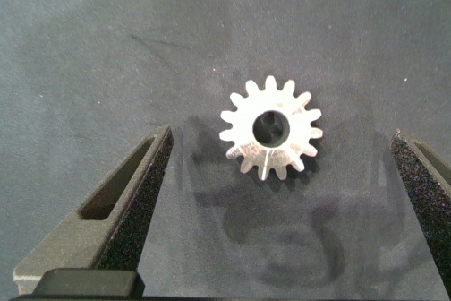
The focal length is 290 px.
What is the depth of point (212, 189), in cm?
14.5
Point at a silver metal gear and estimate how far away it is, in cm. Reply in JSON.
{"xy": [270, 157], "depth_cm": 11.8}
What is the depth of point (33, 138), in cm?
13.7
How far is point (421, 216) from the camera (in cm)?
10.2
